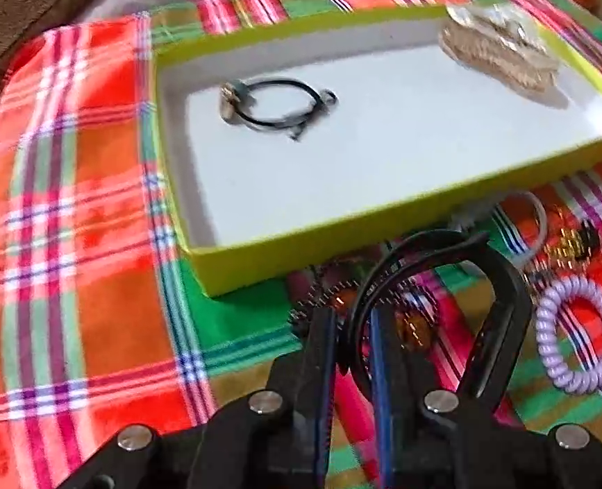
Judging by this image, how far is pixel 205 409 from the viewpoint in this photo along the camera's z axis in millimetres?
154

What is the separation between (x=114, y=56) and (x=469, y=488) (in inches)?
12.47

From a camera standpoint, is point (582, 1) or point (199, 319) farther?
point (582, 1)

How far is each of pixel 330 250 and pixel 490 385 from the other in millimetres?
87

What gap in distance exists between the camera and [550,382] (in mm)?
155

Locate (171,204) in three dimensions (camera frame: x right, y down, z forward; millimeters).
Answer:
(-52, -15, 165)

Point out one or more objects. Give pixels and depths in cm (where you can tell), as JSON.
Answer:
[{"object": "lilac coil band", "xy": [578, 333]}, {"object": "shallow yellow-green box", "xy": [411, 208], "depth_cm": 17.2}, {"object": "cloth", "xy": [78, 218], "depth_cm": 20.1}, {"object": "black cord bracelet", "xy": [280, 109]}, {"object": "black bangle", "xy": [494, 313]}]

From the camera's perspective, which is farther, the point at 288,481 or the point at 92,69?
the point at 92,69

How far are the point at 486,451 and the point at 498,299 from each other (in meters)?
0.078

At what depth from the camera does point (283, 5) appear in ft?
1.008

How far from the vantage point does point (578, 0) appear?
34.19 inches

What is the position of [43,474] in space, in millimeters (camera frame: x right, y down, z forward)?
(-108, 95, 133)

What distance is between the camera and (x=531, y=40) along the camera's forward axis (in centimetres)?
24.3

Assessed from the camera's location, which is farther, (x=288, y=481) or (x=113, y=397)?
(x=113, y=397)

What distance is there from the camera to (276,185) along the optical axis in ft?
0.690

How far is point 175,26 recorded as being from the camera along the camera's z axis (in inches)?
11.49

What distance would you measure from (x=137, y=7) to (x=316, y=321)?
0.476 metres

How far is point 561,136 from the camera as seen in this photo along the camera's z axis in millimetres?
231
